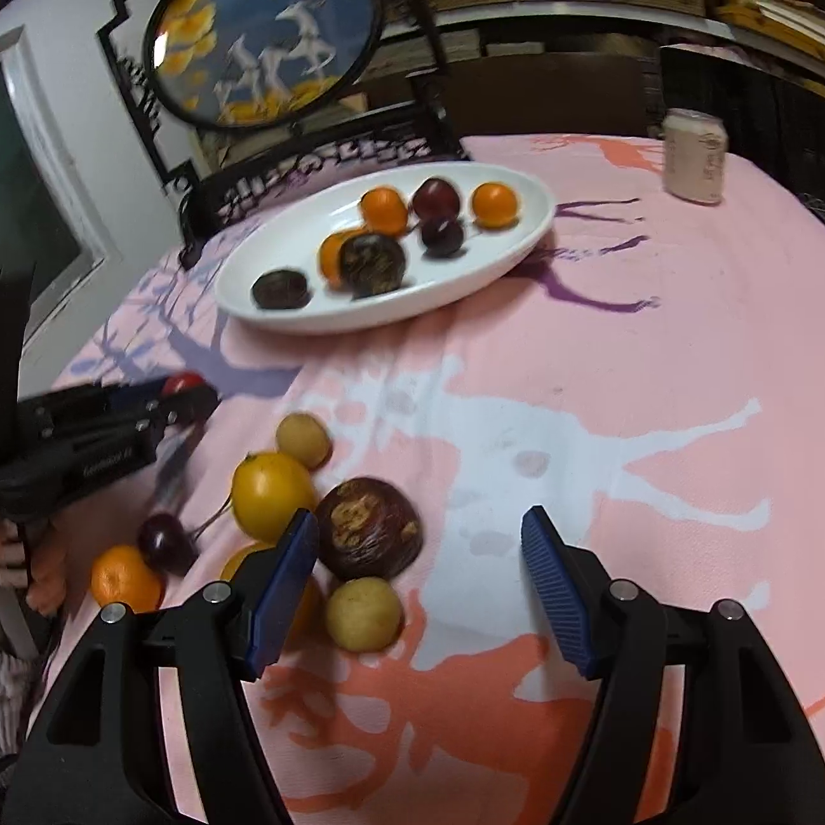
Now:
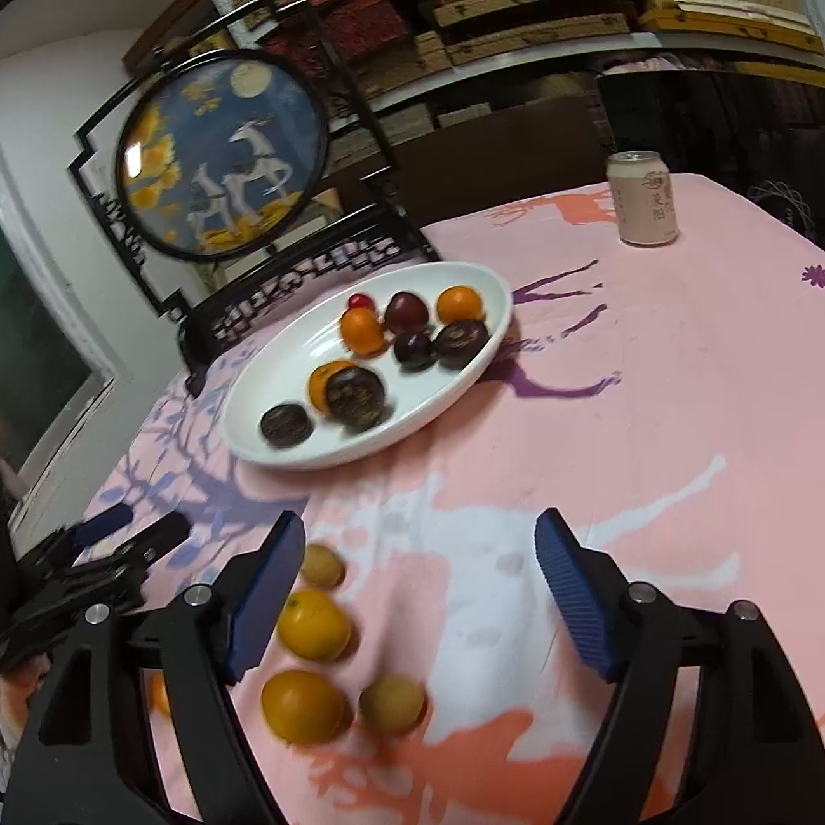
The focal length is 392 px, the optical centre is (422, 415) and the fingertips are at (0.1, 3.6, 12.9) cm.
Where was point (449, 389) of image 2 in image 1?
[478, 272]
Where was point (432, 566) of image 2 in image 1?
[439, 454]
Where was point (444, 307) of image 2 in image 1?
[479, 201]
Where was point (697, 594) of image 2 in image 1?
[728, 533]
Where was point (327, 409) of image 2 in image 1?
[338, 274]
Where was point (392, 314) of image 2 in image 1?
[421, 198]
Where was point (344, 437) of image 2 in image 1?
[350, 308]
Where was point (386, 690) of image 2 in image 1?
[368, 596]
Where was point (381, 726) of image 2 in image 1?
[358, 641]
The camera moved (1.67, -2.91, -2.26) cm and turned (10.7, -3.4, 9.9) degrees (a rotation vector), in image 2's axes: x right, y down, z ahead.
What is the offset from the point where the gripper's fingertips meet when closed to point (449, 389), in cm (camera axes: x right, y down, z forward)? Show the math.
In image 1: (478, 272)
Lens distortion: too large to triangulate
Estimated depth ≈ 21.1 cm
Right of the camera = (x - centre x) · depth / focal length = (449 - 422) · 21.1 / 392 = 1.5 cm
Down from the camera = (y - centre y) · depth / focal length = (389 - 415) · 21.1 / 392 = -1.4 cm
From the fingertips = (right, down, depth) - fingertips = (1.5, -1.4, 21.1) - (0.1, 3.6, 12.9) = (1.4, -5.0, 8.2) cm
Between the fingers? no
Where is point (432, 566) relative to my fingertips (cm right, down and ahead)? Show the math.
In image 1: (439, 454)
Lens distortion: small
With the camera's turn undone = (439, 454) rotated by (-10.7, 3.4, -9.9) degrees = (477, 524)
Disparity in x = 477 - 432 = 45 px
Pixels from centre = 477 - 422 = 55 px
Depth = (focal length · move right - pixels from centre · move ahead) / disparity = (392 · 1.67 - 55 · (-2.26)) / 45 = (654.64 - (-124.3)) / 45 = 778.94 / 45 = 17.3 cm
Right of the camera ≈ 0.4 cm
Down from the camera ≈ 7.1 cm
From the fingertips = (right, down, depth) - fingertips = (0.4, 7.1, 17.3) - (0.1, 3.6, 12.9) = (0.3, 3.5, 4.4) cm
Between the fingers? no
